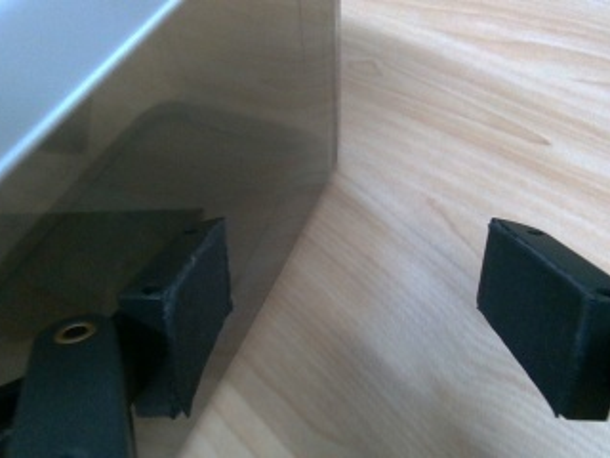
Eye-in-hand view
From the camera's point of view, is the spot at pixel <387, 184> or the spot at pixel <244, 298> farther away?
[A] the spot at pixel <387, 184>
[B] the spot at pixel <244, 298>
A
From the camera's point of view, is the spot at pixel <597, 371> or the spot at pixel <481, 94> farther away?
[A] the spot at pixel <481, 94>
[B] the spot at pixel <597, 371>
A
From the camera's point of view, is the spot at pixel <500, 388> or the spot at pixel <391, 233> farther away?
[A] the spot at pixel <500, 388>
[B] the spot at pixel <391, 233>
B
